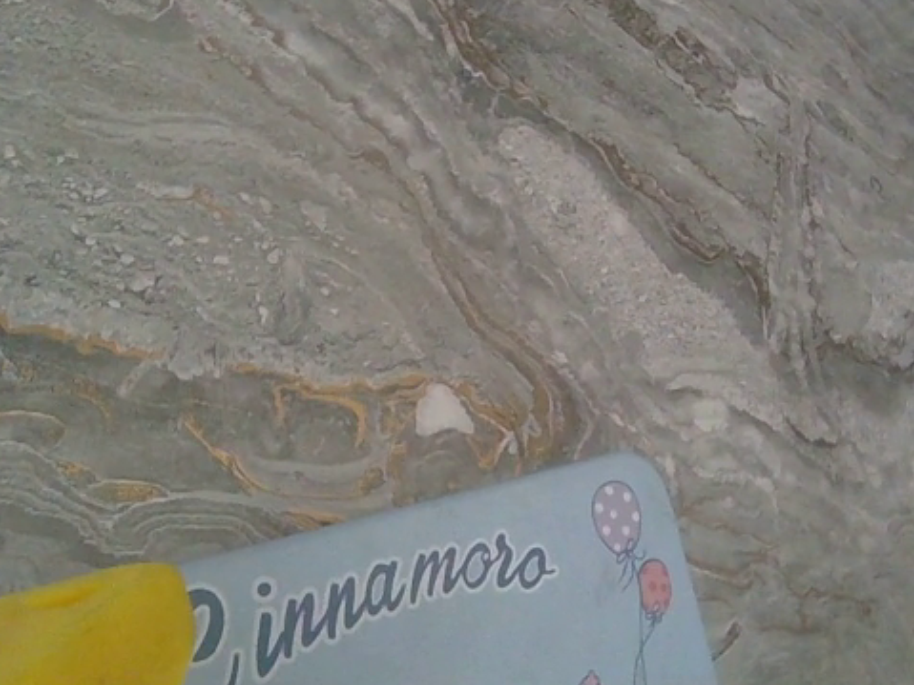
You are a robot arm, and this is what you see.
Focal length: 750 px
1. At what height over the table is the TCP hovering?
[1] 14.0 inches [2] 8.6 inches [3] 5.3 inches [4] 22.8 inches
[3] 5.3 inches
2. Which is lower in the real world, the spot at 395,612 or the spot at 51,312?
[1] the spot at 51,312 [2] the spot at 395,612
[1] the spot at 51,312
